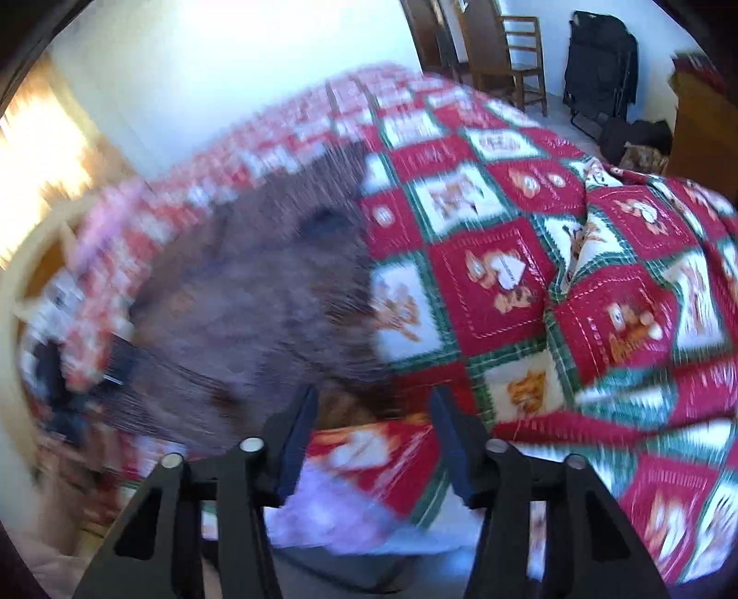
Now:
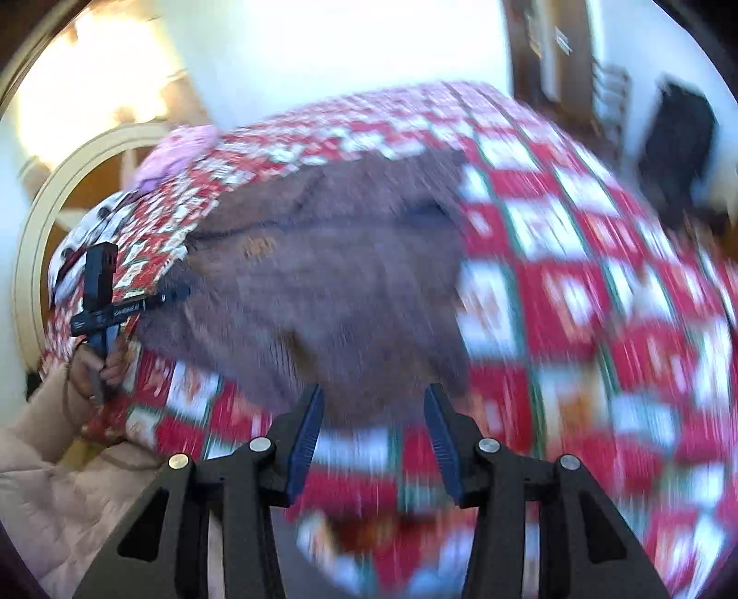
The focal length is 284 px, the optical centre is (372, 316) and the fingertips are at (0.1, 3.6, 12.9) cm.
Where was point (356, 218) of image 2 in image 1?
[262, 248]
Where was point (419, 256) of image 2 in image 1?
[321, 272]
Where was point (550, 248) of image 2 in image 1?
[464, 216]
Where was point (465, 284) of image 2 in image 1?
[373, 287]
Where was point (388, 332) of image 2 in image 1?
[303, 364]
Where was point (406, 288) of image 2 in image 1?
[312, 311]
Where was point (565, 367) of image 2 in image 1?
[508, 349]
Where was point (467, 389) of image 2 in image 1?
[395, 405]
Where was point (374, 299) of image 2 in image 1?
[285, 332]
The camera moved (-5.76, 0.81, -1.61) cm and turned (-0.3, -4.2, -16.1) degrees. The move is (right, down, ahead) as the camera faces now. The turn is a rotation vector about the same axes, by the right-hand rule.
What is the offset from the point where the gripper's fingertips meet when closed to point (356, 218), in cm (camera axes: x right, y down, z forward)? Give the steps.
In image 1: (262, 248)
Lens distortion: too large to triangulate
Depth by eye ≈ 31.5 cm
Right of the camera ≈ -1.8 cm
Down from the camera ≈ -11.5 cm
Offset = (right, down, depth) − fingertips = (-1.8, -11.5, 31.5) − (0.1, 3.6, 12.9) = (-1.9, -15.1, 18.6) cm
Between the fingers? no
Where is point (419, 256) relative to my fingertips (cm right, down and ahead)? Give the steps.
In image 1: (321, 272)
Lens distortion: small
Corrected for the turn = (321, 272) rotated by (0.3, 4.2, 16.1) degrees = (356, 261)
Disparity in x = 356 − 419 = -63 px
Pixels from centre = 356 − 372 = -16 px
Depth = (focal length × move right − pixels from centre × move ahead) / disparity = (284 × (-5.76) − (-16) × (-1.61)) / (-63) = (-1635.84 − 25.76) / (-63) = -1661.6 / (-63) = 26.4 cm
Right of the camera ≈ 4.5 cm
Down from the camera ≈ -5.8 cm
Offset = (right, down, depth) − fingertips = (4.5, -5.8, 26.4) − (0.1, 3.6, 12.9) = (4.4, -9.4, 13.5) cm
Between the fingers? no
